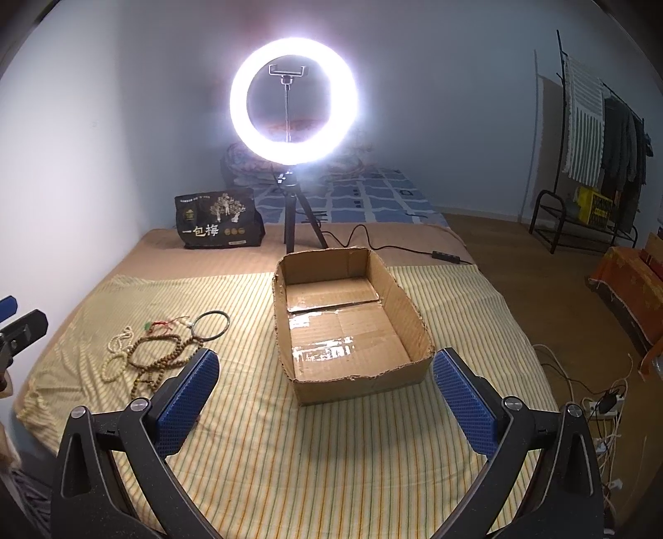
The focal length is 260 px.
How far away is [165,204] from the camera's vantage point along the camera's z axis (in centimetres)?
80.1

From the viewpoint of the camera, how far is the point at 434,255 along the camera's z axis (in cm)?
55.8

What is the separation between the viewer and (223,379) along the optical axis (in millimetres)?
303

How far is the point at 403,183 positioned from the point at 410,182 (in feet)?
0.19

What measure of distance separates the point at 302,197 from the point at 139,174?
60.4 cm

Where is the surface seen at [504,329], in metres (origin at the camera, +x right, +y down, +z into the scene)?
(0.306, 0.092, 0.352)

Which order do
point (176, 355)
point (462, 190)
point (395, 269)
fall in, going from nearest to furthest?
point (176, 355) < point (395, 269) < point (462, 190)

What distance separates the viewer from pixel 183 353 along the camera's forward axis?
1.101ft

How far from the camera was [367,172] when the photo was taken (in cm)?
143.9

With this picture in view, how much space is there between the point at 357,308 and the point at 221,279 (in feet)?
0.94

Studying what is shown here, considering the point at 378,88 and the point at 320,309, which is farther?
the point at 378,88

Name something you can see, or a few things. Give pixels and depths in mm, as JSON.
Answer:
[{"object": "cardboard box", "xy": [352, 328], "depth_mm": 374}]

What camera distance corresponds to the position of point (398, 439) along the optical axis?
231 mm

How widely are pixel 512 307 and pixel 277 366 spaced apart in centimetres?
101.1

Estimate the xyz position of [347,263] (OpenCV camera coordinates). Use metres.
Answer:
(0.040, -0.023, 0.469)

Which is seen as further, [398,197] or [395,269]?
[398,197]

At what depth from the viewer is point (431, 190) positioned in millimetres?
1667

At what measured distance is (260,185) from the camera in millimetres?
1234
